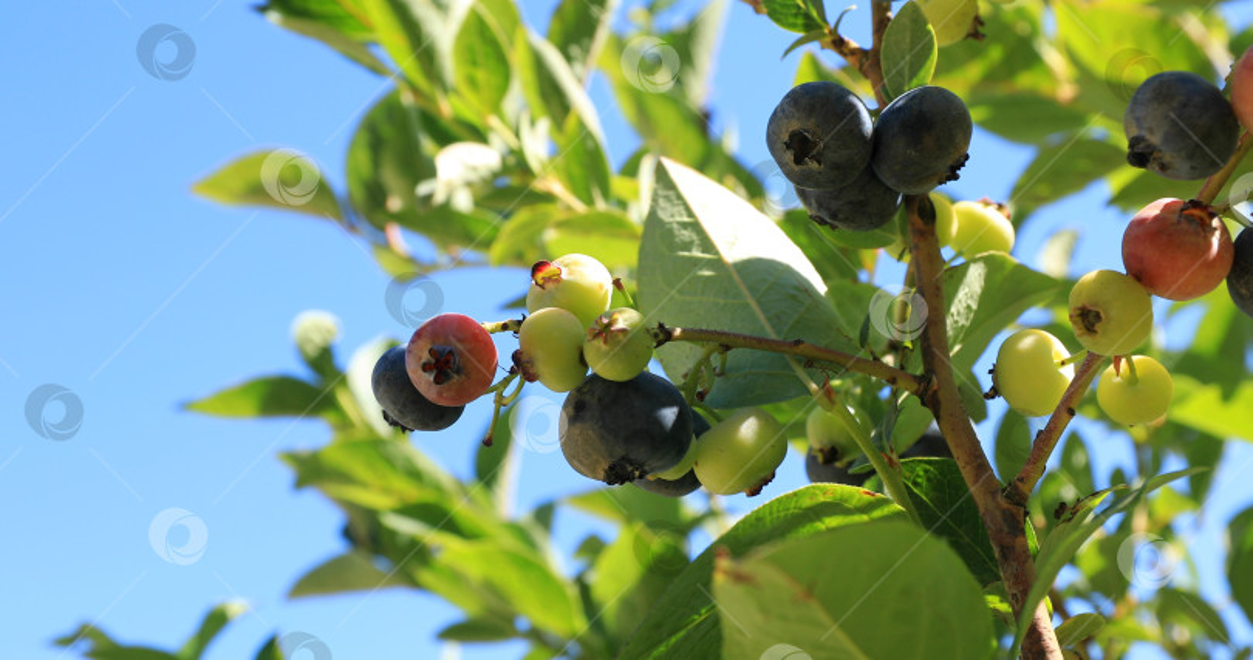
Edge to edge, how wide is the green leaf at (727, 285)?
[a] 8.6 centimetres
[b] 2.1 centimetres
[c] 5.3 centimetres
[d] 3.3 centimetres
-> [b] 2.1 centimetres
Calculate the distance from the unripe green blueberry at (1032, 371) to the green leaf at (727, 285).
[a] 3.7 centimetres
[b] 6.7 centimetres
[c] 1.1 centimetres
[d] 2.1 centimetres
-> [a] 3.7 centimetres
how wide the unripe green blueberry at (1032, 371) is?
-> 1.0 centimetres.
longest dimension the berry stem at (791, 350)
[a] 2.9 centimetres
[b] 1.7 centimetres
-> [a] 2.9 centimetres
Teleop here, how wide is the ripe blue blueberry at (624, 427) so I can set the jaws?
-> 1.4 centimetres.
how far is the ripe blue blueberry at (624, 427) from the berry stem at (791, 350) in real life
[a] 0.2 centimetres
[b] 0.9 centimetres
[c] 0.5 centimetres
[d] 2.0 centimetres
-> [d] 2.0 centimetres
